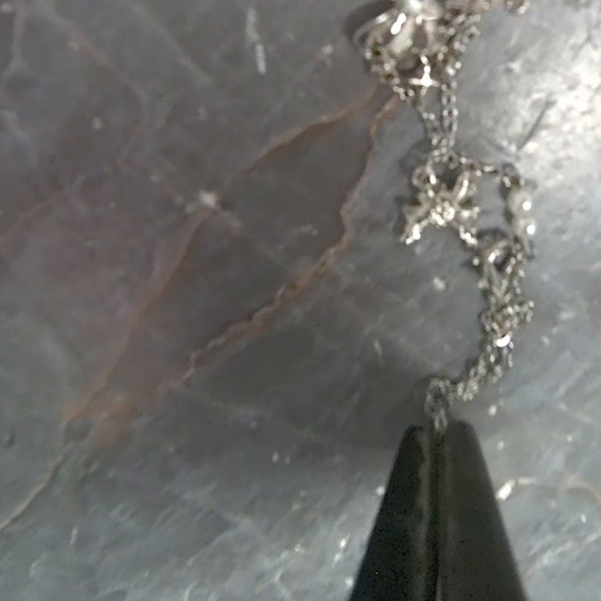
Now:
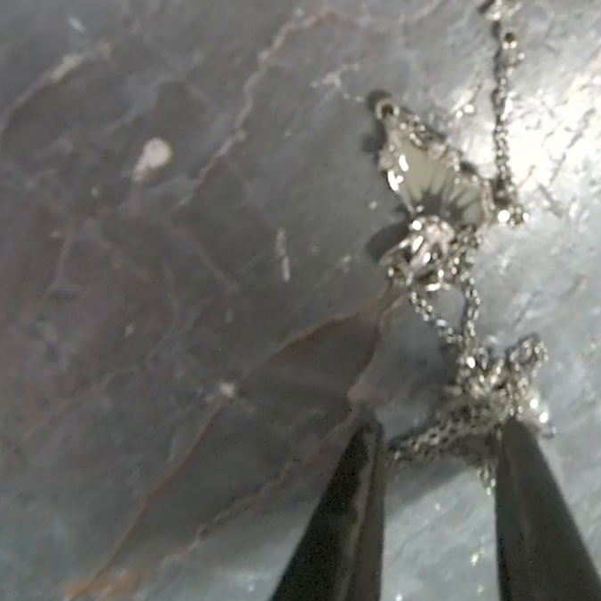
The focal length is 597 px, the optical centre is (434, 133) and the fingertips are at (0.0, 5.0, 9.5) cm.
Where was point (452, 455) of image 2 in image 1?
[460, 290]
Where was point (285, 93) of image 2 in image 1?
out of view
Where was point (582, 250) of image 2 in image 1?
out of view
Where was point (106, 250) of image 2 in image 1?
[62, 29]
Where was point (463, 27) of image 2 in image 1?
out of view
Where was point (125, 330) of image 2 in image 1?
[92, 124]
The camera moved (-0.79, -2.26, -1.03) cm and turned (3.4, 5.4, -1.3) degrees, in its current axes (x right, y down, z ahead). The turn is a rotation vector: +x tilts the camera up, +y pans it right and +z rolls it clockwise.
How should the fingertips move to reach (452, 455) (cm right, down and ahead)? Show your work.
Match in image 1: (460, 290)
Lens distortion: small, but non-square pixels can throw off triangulation
Depth ~ 9.9 cm
Right of the camera ~ 0.3 cm
Down from the camera ~ 5.0 cm
From the fingertips = (right, down, depth) - fingertips = (0.3, 5.0, 9.9) - (0.0, 5.0, 9.5) = (0.3, 0.0, 0.4) cm
Between the fingers? yes
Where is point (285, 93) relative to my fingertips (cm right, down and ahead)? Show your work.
Match in image 1: out of view, so can't triangulate
Depth ~ 7.6 cm
Right of the camera = (x - centre x) * depth / focal length = (285 - 434) * 7.6 / 597 = -1.9 cm
Down from the camera = (y - centre y) * depth / focal length = (93 - 133) * 7.6 / 597 = -0.5 cm
From the fingertips = (right, down, depth) - fingertips = (-1.9, -0.5, 7.6) - (0.0, 5.0, 9.5) = (-1.9, -5.5, -1.9) cm
Between the fingers? no
